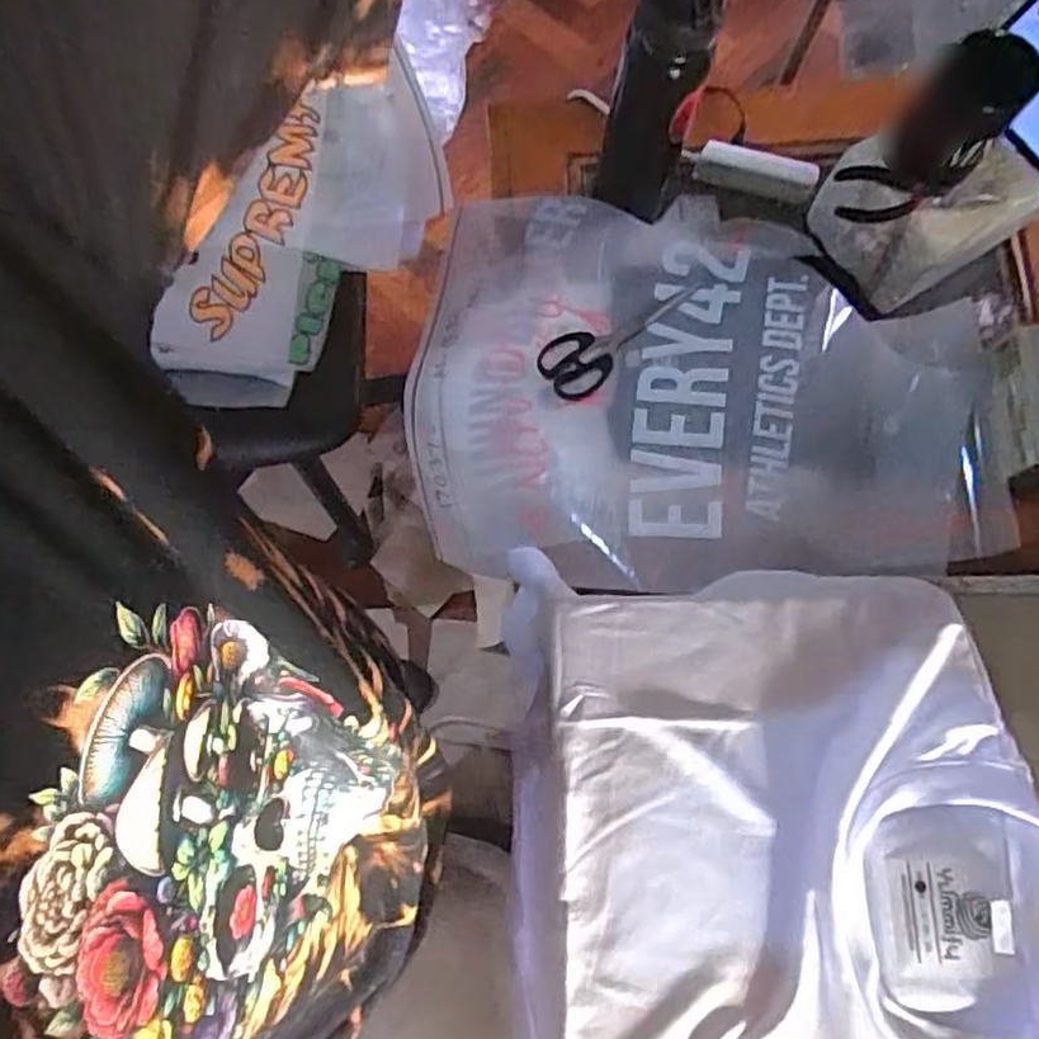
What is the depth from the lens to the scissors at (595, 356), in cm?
78.9
